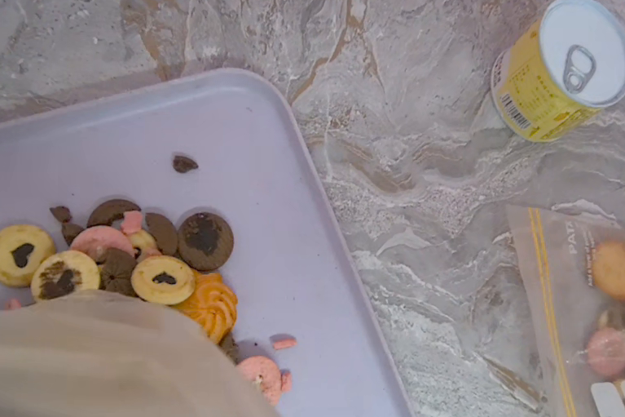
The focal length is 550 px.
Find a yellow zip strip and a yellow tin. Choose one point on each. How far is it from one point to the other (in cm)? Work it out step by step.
Yellow zip strip: at (539, 246), depth: about 37.6 cm
Yellow tin: at (561, 72), depth: about 35.5 cm
Difference in the image plane: about 10.6 cm
Depth difference = 37.6 - 35.5 = 2.1 cm
Straight-line distance = sqrt(difference in the image plane^2 + depth difference^2) = sqrt(10.6^2 + 2.1^2) = 10.8 cm
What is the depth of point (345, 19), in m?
0.38
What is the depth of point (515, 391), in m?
0.36
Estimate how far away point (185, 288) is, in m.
0.28
